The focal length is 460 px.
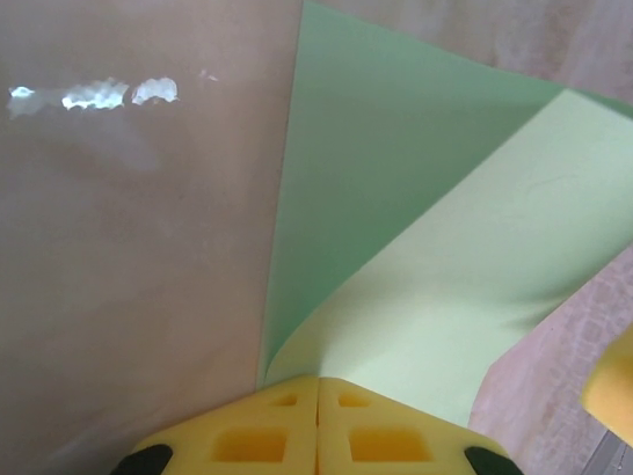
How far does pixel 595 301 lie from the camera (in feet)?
0.82

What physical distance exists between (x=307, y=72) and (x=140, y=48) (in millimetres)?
26

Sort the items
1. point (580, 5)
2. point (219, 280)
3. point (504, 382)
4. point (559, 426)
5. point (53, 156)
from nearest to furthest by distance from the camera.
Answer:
1. point (53, 156)
2. point (219, 280)
3. point (580, 5)
4. point (504, 382)
5. point (559, 426)

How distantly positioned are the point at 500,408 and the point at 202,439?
0.513ft

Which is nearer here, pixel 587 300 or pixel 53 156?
pixel 53 156

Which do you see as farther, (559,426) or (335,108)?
(559,426)

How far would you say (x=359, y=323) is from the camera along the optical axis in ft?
0.31

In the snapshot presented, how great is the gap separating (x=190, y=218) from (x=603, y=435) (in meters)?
0.51

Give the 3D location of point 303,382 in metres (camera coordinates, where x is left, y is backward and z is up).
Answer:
(0.003, -0.086, -0.027)

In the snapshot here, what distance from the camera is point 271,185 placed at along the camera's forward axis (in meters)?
0.07

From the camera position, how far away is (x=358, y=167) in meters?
0.08

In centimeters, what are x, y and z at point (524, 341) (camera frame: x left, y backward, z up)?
(-8.3, -18.2, -4.1)

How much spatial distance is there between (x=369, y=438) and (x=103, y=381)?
1.58 inches

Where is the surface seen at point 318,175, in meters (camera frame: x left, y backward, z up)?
(0.000, -0.075, 0.010)

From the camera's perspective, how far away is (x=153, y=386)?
6.7cm

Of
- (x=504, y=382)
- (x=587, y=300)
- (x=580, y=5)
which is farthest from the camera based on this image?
(x=587, y=300)

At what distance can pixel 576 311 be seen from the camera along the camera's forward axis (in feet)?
0.75

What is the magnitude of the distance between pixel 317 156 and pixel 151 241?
29mm

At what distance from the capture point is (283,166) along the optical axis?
0.07 m

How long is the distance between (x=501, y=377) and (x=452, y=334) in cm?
7.1

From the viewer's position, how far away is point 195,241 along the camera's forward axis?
0.213 ft

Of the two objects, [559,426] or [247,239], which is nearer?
[247,239]

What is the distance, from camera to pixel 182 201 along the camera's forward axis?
2.43 inches
